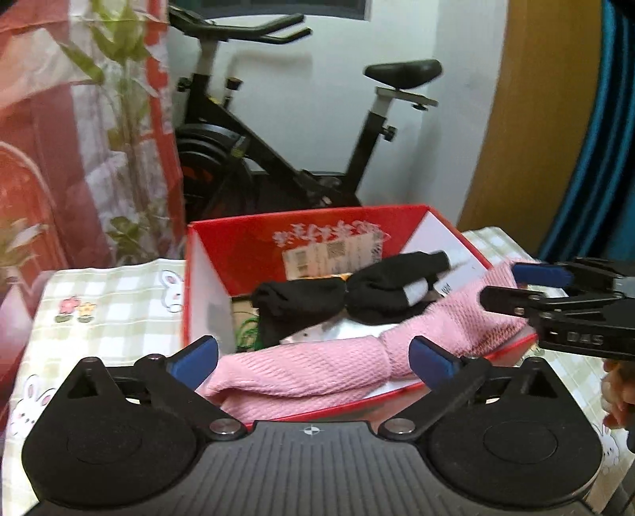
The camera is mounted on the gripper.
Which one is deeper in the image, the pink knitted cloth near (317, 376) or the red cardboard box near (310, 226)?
The more distant is the red cardboard box.
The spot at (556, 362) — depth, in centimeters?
Somewhere near 32.0 cm.
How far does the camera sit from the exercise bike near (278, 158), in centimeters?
I'd estimate 94.7 cm.
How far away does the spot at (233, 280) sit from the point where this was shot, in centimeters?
I'd estimate 36.1 cm.
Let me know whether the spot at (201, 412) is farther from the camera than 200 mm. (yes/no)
no
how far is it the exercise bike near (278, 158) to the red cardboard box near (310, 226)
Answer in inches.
roughly 27.2 in
